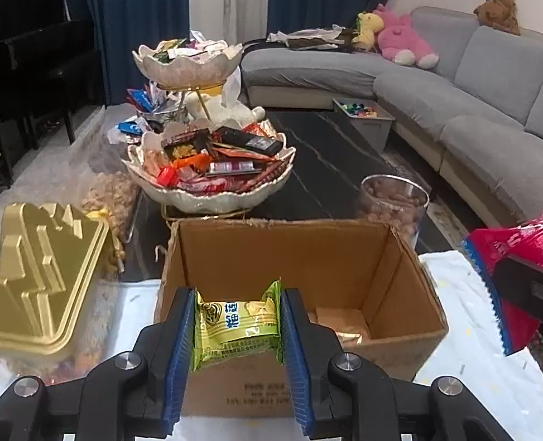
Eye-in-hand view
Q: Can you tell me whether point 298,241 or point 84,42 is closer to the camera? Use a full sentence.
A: Of point 298,241 and point 84,42, nearest the camera position is point 298,241.
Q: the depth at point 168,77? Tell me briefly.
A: Measured from the camera, point 168,77 is 503 mm away.
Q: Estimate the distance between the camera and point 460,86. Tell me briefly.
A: Measured from the camera, point 460,86 is 1775 mm away.
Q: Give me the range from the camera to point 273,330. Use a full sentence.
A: The distance between the camera and point 273,330 comes out to 111 mm.
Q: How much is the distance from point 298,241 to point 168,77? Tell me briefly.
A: The Euclidean distance from point 298,241 to point 168,77 measures 349 mm.
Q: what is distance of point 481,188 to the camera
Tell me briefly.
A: The camera sees point 481,188 at a depth of 1081 mm.
